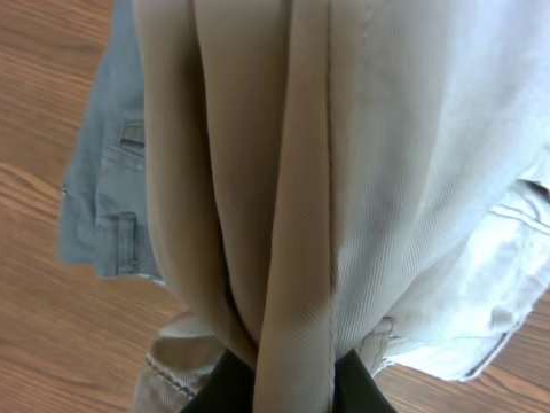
Are the camera and the point at <31, 213> separated by more than 30 inches? No
What's the camera's distance to the point at <69, 383> in inches? 14.0 inches
Does the gap between the lens and the point at <47, 375> exceed 6 inches? Yes
